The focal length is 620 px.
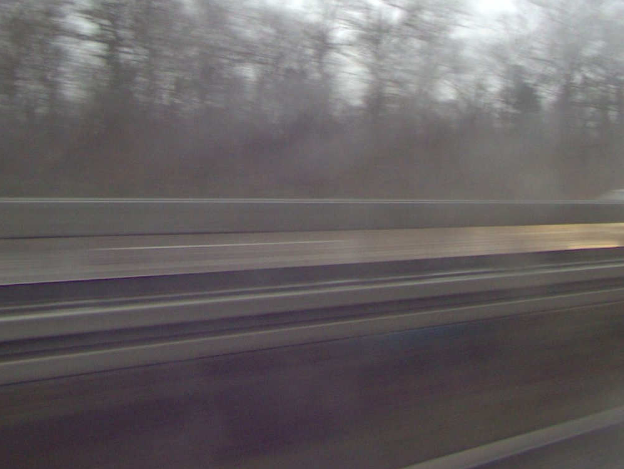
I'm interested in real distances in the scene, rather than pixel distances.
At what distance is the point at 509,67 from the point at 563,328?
157ft

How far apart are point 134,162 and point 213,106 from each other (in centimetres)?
822

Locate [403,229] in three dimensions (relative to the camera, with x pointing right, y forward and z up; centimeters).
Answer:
(63, 439, 4)

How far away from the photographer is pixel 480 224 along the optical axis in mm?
4828

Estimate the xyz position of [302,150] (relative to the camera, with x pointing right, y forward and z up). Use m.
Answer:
(-0.60, 37.30, 4.91)

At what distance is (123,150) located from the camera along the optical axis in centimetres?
3100

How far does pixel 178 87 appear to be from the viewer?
88.8 feet

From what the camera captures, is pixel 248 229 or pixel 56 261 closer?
pixel 56 261

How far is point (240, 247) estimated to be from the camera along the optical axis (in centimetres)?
398

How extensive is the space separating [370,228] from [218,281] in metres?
1.09

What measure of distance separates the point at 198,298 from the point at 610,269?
3.85 meters

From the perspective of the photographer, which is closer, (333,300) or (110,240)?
(110,240)

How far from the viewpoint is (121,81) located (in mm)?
30320

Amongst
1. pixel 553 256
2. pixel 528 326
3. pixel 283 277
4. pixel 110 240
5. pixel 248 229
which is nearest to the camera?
pixel 110 240

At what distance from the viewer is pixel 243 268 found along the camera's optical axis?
172 inches

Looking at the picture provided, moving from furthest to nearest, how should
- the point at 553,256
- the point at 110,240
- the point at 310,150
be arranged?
the point at 310,150
the point at 553,256
the point at 110,240

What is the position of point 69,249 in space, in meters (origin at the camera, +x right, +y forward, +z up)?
(-1.31, 3.27, -0.08)

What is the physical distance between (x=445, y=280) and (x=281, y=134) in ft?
124

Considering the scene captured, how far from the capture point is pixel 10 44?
29337 millimetres

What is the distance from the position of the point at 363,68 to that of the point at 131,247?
41022 mm

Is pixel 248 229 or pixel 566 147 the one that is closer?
pixel 248 229

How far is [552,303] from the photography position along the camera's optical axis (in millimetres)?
5091

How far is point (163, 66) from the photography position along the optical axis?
27.0 m
